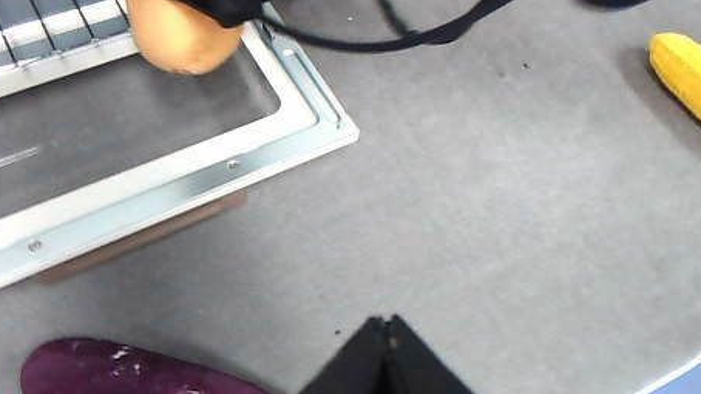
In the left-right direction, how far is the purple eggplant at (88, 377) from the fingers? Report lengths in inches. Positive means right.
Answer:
-6.4
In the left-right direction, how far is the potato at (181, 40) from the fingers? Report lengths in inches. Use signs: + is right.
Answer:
-4.2
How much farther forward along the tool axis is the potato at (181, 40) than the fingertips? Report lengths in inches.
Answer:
10.7
